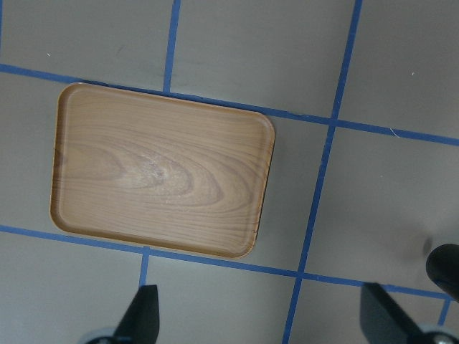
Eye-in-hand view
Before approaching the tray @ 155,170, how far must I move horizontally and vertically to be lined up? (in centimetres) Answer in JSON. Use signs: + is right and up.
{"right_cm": -12.5, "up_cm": 2.7}
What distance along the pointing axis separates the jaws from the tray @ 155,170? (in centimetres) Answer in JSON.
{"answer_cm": 33.6}
